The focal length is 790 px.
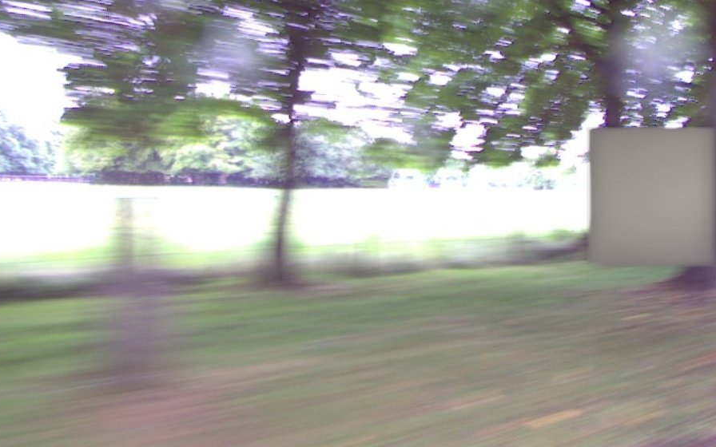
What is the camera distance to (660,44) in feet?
83.4

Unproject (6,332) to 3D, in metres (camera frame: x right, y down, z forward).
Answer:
(-3.77, 1.12, 8.46)

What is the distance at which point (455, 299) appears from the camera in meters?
11.3

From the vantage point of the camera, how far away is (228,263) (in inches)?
508

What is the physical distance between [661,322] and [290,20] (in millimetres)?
6886

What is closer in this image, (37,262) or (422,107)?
(37,262)

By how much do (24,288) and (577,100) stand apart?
18.1 m

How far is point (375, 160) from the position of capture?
50.6 feet

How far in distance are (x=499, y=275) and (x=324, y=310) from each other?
5207 millimetres

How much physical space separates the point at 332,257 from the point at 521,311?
15.5 feet

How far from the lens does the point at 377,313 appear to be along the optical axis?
32.5 ft

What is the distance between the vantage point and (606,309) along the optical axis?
10.5 metres

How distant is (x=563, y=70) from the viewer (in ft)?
72.8

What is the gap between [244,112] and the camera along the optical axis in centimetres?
1670

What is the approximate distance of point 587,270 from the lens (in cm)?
1605

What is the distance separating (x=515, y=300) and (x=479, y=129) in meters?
8.46

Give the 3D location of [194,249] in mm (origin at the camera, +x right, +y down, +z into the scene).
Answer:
(-3170, 484, 15313)

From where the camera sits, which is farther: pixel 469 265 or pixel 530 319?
pixel 469 265

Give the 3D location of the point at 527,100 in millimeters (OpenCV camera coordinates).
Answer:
(4955, -3455, 23228)

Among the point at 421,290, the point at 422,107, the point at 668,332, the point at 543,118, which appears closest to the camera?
the point at 668,332

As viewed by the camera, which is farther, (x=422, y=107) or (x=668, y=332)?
(x=422, y=107)

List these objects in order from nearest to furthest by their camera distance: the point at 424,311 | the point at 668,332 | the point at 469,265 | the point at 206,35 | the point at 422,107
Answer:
1. the point at 668,332
2. the point at 424,311
3. the point at 206,35
4. the point at 422,107
5. the point at 469,265

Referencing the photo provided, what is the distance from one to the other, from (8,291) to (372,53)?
7.79 meters
